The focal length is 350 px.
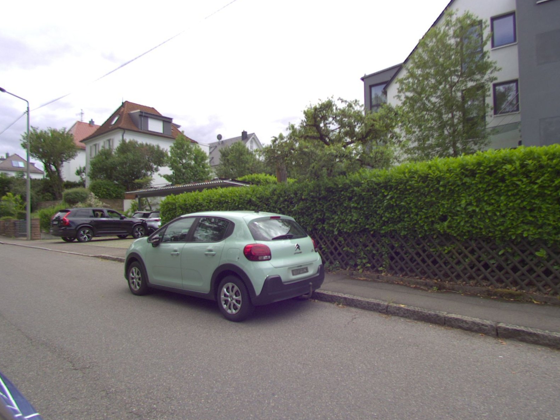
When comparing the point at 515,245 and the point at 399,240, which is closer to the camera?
the point at 515,245

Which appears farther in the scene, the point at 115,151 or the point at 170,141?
the point at 170,141

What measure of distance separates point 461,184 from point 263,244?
3680mm

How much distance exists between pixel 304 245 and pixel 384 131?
17.7 ft

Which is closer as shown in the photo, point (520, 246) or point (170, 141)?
point (520, 246)

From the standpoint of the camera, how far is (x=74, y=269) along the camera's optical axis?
32.1ft

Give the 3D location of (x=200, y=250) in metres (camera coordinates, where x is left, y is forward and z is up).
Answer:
(1.15, 5.16, -0.57)

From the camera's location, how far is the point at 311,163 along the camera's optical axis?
927 cm

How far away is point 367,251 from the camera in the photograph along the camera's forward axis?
7132mm

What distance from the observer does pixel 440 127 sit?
527 inches

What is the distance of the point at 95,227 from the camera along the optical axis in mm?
18364

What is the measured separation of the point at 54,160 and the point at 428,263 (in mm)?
38993

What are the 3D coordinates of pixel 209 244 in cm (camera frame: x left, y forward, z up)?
(104, 527, -50)

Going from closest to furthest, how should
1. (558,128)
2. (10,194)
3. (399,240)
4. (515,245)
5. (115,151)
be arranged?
(515,245), (399,240), (558,128), (115,151), (10,194)

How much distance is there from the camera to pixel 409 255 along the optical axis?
6.67 metres

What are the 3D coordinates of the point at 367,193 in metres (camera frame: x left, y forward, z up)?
(-1.78, 7.17, 0.32)

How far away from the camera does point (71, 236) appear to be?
57.9ft

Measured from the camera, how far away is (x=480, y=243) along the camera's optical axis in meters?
5.83

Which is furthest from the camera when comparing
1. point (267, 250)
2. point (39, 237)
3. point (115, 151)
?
point (115, 151)

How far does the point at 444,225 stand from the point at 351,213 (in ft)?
6.16

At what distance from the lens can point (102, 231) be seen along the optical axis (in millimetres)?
18800

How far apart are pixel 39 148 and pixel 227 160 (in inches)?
760

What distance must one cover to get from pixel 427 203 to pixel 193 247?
13.7 feet
